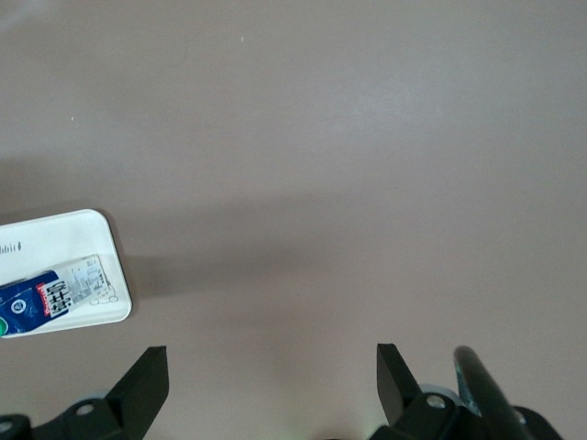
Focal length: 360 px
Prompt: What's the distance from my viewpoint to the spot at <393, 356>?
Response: about 13.4 centimetres

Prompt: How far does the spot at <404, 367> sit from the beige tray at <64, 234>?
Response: about 70.0 centimetres

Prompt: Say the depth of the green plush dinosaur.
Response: I don't see the green plush dinosaur anywhere in the frame.

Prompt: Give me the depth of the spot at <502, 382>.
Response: about 64.0 centimetres

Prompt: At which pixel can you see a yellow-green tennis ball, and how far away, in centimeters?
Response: I'd need a view that shows the yellow-green tennis ball, and this one doesn't.

